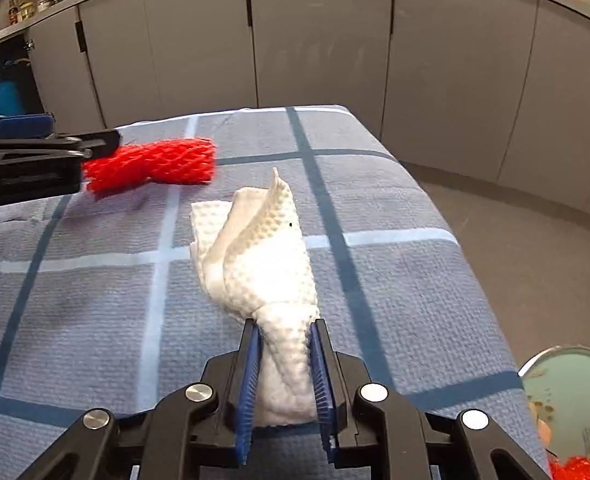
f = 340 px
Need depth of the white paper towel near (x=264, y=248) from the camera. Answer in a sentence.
Seen from the camera, the white paper towel near (x=264, y=248) lies at a depth of 0.126 metres.
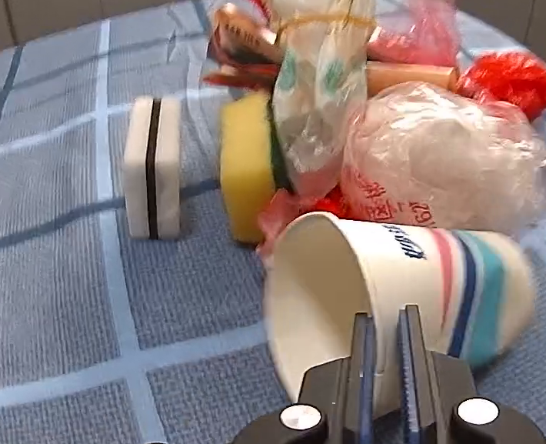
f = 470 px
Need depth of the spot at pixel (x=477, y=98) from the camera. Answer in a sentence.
Seen from the camera, the spot at pixel (x=477, y=98) lies at a depth of 0.254 metres.
